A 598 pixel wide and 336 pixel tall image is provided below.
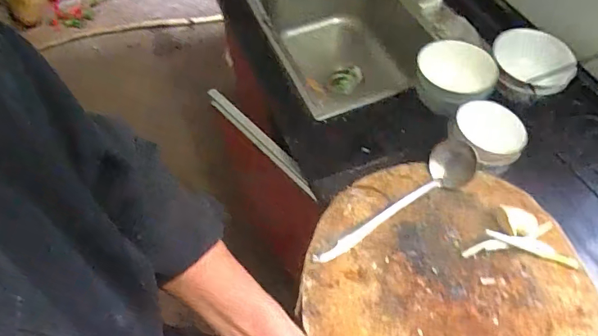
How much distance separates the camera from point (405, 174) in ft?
2.215

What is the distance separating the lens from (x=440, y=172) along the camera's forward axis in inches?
26.05

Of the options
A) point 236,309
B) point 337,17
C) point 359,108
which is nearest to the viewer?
point 236,309

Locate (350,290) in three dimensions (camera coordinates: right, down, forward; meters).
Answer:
(0.065, 0.156, 0.581)

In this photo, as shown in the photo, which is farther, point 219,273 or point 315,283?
point 315,283

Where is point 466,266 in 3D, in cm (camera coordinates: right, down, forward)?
(21.7, 12.8, 59.3)

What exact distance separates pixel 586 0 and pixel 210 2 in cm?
157.0

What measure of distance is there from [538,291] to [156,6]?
2.094 metres

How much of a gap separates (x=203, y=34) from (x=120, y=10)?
1.378 feet

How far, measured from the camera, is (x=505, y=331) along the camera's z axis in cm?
54.1

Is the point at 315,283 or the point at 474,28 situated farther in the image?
the point at 474,28

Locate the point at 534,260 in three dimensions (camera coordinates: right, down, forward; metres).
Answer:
(0.303, 0.119, 0.588)

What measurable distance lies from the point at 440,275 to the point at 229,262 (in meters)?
0.300

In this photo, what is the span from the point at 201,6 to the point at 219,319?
6.519 feet

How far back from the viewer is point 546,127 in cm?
76.6

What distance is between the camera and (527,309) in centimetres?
55.4

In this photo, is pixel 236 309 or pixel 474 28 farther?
pixel 474 28

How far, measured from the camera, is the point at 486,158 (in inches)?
26.64

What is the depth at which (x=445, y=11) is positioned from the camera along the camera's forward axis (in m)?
0.981

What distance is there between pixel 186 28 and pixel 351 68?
1202 millimetres

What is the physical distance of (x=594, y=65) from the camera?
76.5 cm

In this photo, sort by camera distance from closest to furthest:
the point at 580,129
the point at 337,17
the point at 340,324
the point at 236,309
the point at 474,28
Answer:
the point at 236,309, the point at 340,324, the point at 580,129, the point at 474,28, the point at 337,17

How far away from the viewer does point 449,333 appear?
1.782 ft
